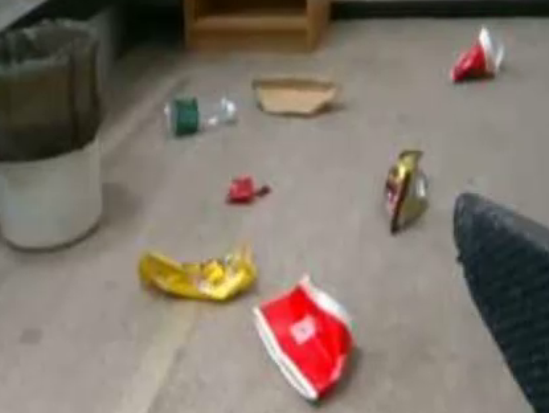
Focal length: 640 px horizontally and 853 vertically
[request] The spot at pixel (447,46) and the trash can at pixel (40,134): which one is nearer to the camera?
[reply] trash can at pixel (40,134)
[request] Nearer to camera: the spot at pixel (237,160), or the spot at pixel (431,287)?
[reply] spot at pixel (431,287)
[request] Check if the spot at pixel (279,62) is closer to camera than the spot at pixel (434,273).
[reply] No.
[request] How far apart are the spot at pixel (237,160) and the trash can at pixel (40,134) in real space, point to point? Measure in cm.
[reply] 47
[request] What is the depth value of the spot at pixel (427,131)? Measure in cm.
[reply] 145
